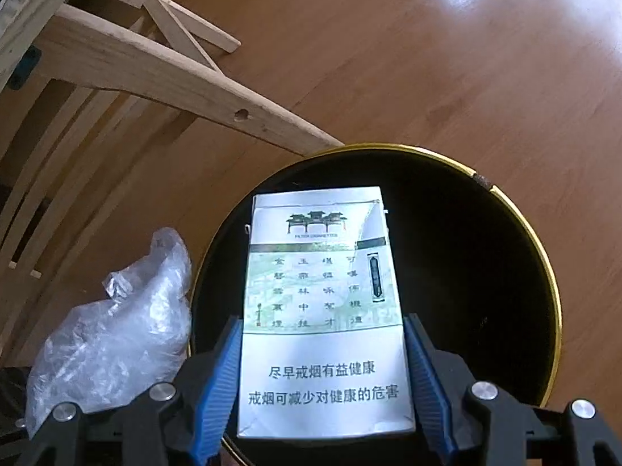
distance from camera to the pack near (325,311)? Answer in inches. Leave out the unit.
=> 5
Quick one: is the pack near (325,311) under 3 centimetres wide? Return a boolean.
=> False
